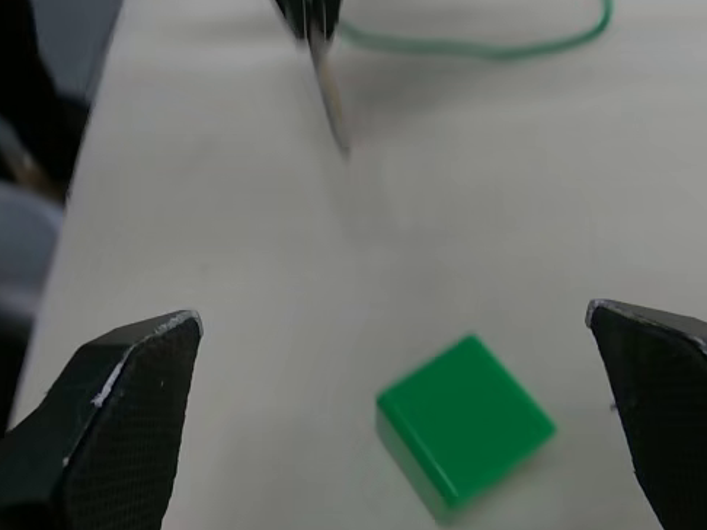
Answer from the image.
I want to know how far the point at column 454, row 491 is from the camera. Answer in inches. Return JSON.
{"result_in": 4.4}

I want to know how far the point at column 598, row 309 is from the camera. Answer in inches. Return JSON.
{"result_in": 3.9}

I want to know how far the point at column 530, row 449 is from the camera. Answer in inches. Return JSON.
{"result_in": 4.6}

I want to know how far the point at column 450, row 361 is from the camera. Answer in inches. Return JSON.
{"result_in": 5.1}

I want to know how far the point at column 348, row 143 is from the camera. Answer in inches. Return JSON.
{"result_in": 7.6}

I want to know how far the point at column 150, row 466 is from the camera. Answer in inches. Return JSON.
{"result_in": 2.9}

